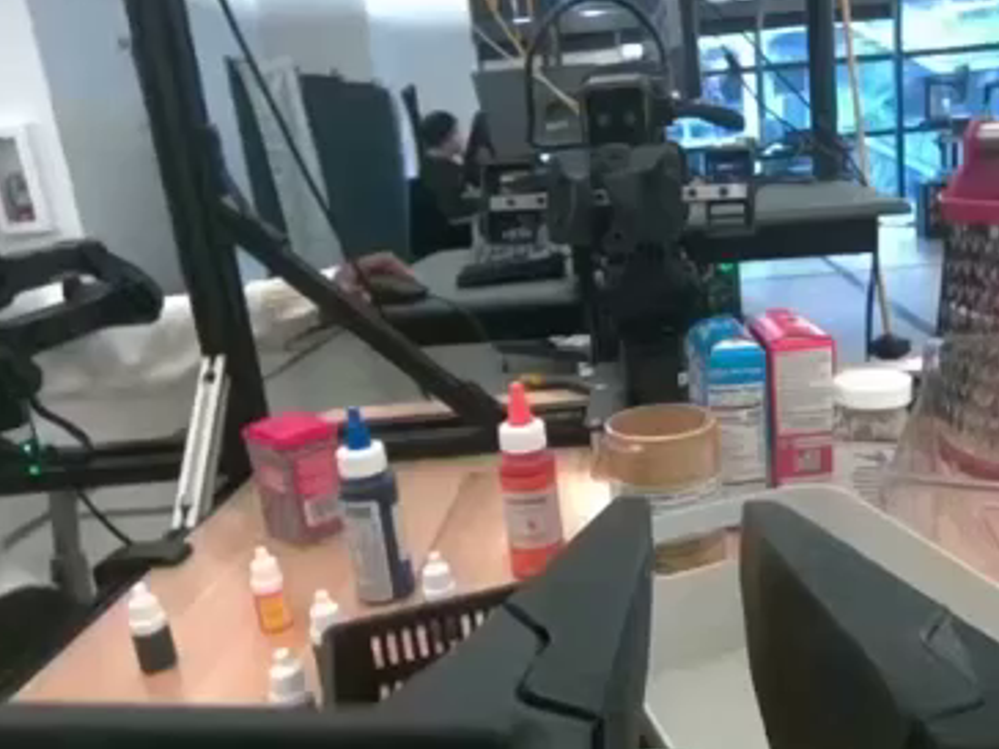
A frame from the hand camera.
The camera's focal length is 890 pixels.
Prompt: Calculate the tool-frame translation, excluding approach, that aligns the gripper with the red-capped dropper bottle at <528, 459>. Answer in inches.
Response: Go 2.8 in to the left and 6.8 in down.

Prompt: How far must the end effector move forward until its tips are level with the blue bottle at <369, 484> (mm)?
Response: Estimated 360 mm.

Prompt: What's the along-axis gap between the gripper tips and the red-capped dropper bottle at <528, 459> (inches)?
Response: 14.8 in along the approach axis.

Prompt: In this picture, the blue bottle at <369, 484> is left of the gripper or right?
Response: From what I can see, left.

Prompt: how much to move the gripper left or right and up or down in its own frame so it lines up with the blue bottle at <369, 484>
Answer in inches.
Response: The sideways and vertical offset from the gripper's axis to the blue bottle at <369, 484> is 6.3 in to the left and 7.1 in down.

